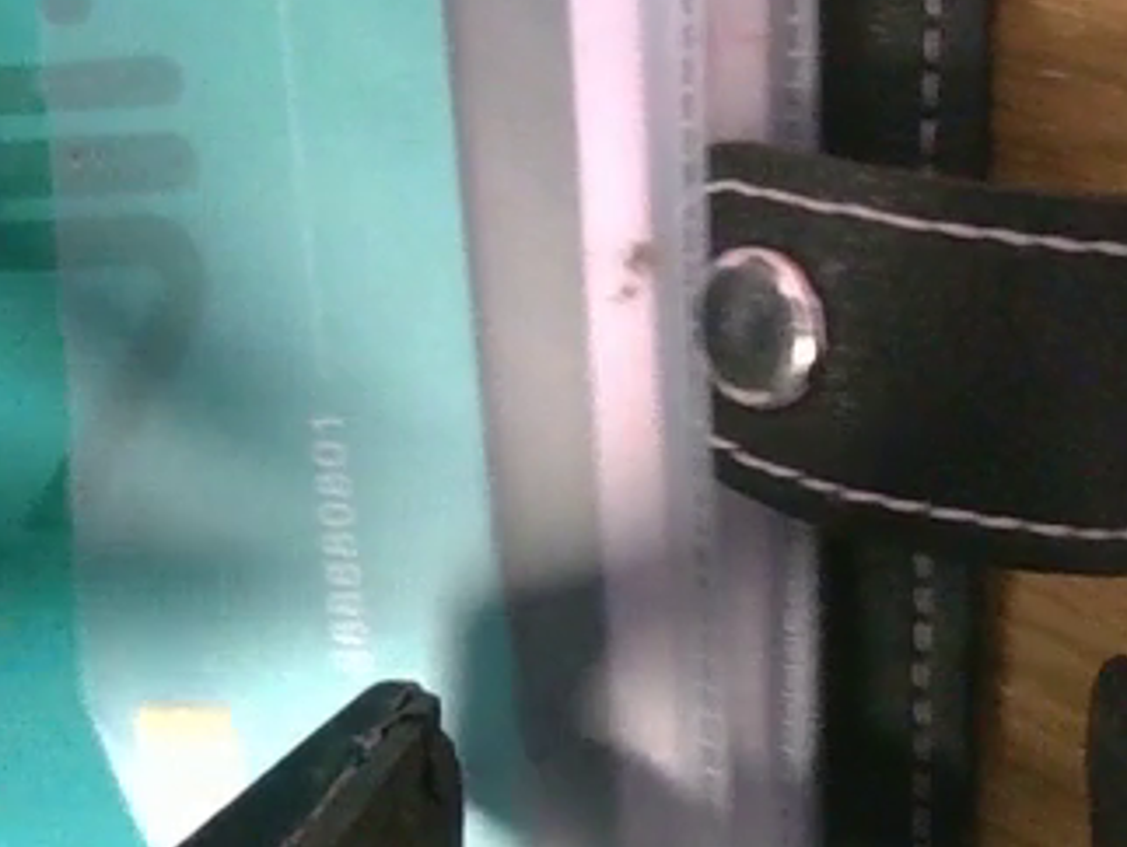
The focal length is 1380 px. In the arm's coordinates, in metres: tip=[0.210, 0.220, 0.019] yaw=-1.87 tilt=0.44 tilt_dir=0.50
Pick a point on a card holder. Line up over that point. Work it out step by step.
Card holder: at (929, 456)
Going straight down, the gripper lands at: (776, 753)
Offset right in the picture ≈ 0.013 m
Offset up in the picture ≈ 0.025 m
Picture right, in the arm's axes = (cos(yaw), sin(yaw)) = (cos(-1.87), sin(-1.87)) = (-0.295, -0.956)
Picture up, in the arm's axes = (-sin(yaw), cos(yaw)) = (0.956, -0.295)
Move = offset right × picture right + offset up × picture up = 0.013 × (-0.295, -0.956) + 0.025 × (0.956, -0.295) = (0.020, -0.020) m
Goal = tip + move = (0.210, 0.220) + (0.020, -0.020) = (0.230, 0.200) m
Length of the move = √(0.020² + (-0.020)²) = 0.028 m
Lined up already (within 0.02 m)? 0.028 ≥ 0.02, so no
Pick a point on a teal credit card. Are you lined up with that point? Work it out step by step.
Teal credit card: at (120, 71)
Going straight down, the gripper lands at: (776, 753)
Offset right in the picture ≈ -0.046 m
Offset up in the picture ≈ 0.048 m
Picture right, in the arm's axes = (cos(yaw), sin(yaw)) = (cos(-1.87), sin(-1.87)) = (-0.295, -0.956)
Picture up, in the arm's axes = (-sin(yaw), cos(yaw)) = (0.956, -0.295)
Move = offset right × picture right + offset up × picture up = -0.046 × (-0.295, -0.956) + 0.048 × (0.956, -0.295) = (0.059, 0.030) m
Goal = tip + move = (0.210, 0.220) + (0.059, 0.030) = (0.269, 0.250) m
Length of the move = √(0.059² + 0.030²) = 0.066 m
Lined up (within 0.02 m)? 0.066 ≥ 0.02, so no
